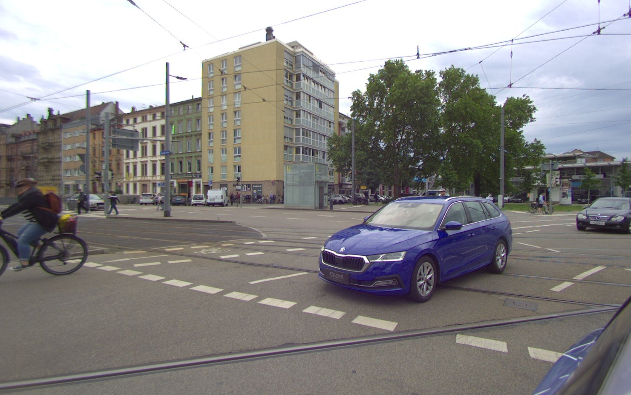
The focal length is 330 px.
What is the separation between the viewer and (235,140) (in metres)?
50.5

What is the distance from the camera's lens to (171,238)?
1151 centimetres

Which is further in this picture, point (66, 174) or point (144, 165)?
point (66, 174)

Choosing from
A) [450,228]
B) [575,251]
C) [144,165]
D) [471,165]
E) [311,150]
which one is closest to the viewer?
[450,228]

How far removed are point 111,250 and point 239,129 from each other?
43175 millimetres

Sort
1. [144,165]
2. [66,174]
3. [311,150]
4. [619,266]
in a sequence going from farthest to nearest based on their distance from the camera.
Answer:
[66,174] > [144,165] > [311,150] > [619,266]

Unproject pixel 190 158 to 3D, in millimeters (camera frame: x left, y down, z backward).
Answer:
(20605, -5716, -55756)

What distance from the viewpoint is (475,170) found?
157ft

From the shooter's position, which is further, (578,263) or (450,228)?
(578,263)

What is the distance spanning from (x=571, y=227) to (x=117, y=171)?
7405 centimetres

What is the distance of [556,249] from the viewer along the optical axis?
29.4 feet

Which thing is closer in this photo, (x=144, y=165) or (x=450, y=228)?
(x=450, y=228)

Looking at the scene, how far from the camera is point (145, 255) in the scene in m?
8.04

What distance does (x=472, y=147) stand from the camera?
41895mm

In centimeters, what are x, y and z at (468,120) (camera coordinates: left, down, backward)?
(-2279, -1019, -4744)

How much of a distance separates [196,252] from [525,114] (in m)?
56.2

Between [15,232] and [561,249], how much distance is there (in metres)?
12.5

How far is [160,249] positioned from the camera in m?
9.13

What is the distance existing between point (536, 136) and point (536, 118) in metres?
2.81

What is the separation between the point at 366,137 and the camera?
4468cm

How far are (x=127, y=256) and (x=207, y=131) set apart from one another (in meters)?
48.6

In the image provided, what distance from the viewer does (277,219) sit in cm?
1933

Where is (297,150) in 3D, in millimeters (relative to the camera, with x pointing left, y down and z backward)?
(2090, -6517, -51518)
